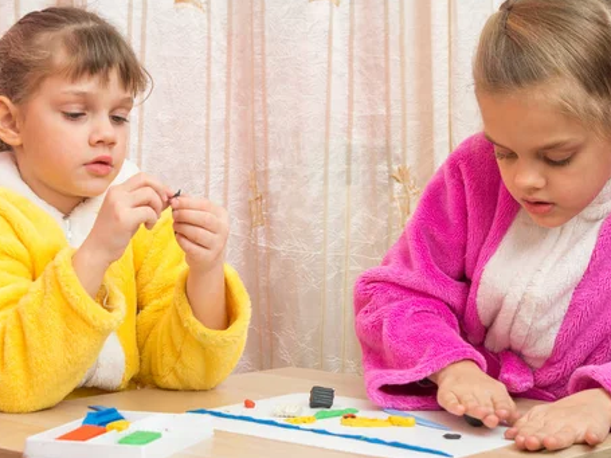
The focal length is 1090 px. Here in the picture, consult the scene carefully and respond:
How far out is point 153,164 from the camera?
5.52 ft

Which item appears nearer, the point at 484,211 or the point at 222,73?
the point at 484,211

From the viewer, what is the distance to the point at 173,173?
1678mm

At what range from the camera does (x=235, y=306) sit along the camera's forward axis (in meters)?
1.18

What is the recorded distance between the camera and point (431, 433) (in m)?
0.94

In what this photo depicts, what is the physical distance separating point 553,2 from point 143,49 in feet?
2.61

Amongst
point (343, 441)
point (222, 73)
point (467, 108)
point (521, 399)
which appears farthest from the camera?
point (222, 73)

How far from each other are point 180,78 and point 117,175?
43cm

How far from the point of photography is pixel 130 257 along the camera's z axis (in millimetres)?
1240

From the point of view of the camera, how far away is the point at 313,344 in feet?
5.17

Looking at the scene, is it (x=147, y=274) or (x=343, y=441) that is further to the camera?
(x=147, y=274)

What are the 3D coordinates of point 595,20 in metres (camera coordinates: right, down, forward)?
(0.27, -0.19, 1.01)

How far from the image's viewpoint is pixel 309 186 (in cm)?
157

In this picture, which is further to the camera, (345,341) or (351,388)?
(345,341)

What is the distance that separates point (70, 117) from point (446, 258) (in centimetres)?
43

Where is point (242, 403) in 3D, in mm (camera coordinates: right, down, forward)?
(-63, 175, 1092)

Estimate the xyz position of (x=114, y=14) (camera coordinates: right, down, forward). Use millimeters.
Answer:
(-289, -326, 1658)

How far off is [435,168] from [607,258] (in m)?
0.42

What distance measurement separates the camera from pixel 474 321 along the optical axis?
44.9 inches

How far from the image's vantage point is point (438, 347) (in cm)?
107

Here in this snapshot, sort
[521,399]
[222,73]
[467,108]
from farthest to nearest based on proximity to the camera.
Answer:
1. [222,73]
2. [467,108]
3. [521,399]

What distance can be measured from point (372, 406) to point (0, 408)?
0.36m

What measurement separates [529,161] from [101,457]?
18.4 inches
